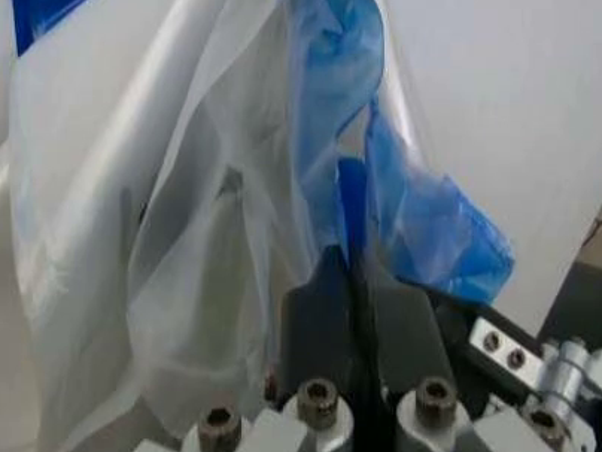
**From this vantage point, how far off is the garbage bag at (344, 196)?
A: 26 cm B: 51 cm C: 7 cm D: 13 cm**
D

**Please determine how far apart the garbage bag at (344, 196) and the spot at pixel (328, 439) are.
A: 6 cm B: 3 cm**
A

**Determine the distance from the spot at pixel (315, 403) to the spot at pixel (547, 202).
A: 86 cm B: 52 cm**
B

